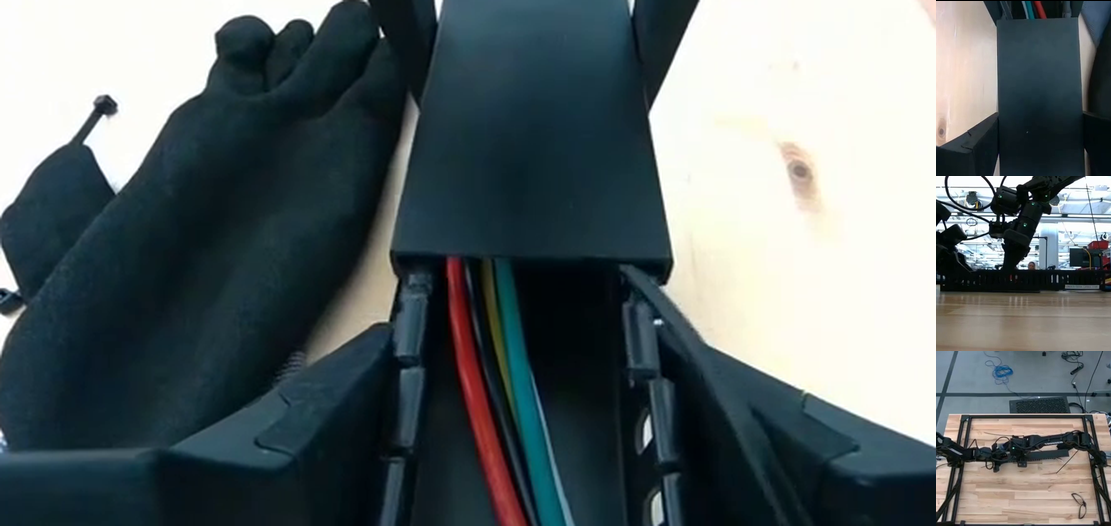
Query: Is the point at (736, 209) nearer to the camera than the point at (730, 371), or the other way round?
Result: point at (730, 371)
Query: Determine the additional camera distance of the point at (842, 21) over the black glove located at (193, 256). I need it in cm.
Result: 7.0
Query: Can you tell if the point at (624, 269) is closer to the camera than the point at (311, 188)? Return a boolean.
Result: true
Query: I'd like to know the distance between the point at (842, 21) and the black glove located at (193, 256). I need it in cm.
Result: 26.2
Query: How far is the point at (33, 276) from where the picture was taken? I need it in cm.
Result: 15.7
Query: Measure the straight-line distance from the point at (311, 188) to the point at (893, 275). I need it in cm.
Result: 16.8
